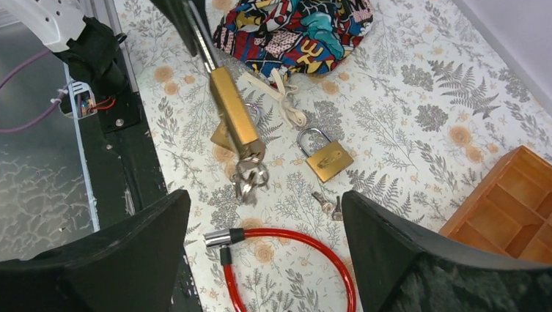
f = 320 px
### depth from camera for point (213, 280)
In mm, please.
~481 mm

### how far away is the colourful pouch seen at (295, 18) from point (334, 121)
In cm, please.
~20.7 cm

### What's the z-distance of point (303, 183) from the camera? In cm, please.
~54.3 cm

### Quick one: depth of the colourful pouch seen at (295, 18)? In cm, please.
~59.3 cm

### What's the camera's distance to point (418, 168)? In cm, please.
~55.5 cm

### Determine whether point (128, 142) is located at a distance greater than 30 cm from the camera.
Yes

